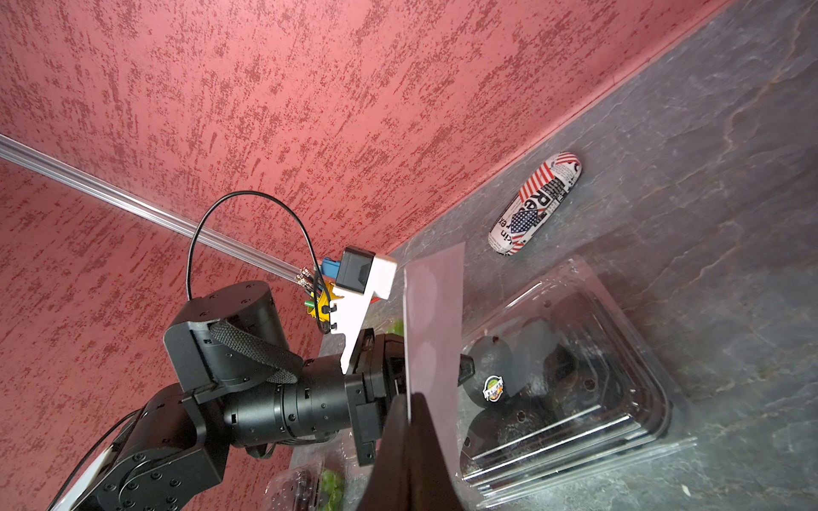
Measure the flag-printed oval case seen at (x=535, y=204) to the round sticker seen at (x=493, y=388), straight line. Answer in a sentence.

The flag-printed oval case and the round sticker sit about 24.1 centimetres from each other.

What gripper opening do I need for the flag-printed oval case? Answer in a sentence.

From the image, the width of the flag-printed oval case is estimated at 5.7 centimetres.

